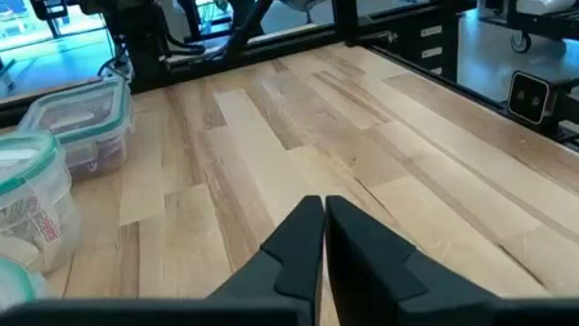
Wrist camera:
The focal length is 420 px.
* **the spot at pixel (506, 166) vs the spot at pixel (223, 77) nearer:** the spot at pixel (506, 166)
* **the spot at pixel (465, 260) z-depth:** 29cm
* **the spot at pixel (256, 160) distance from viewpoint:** 46cm
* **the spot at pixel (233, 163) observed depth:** 47cm
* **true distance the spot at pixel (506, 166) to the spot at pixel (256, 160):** 25cm
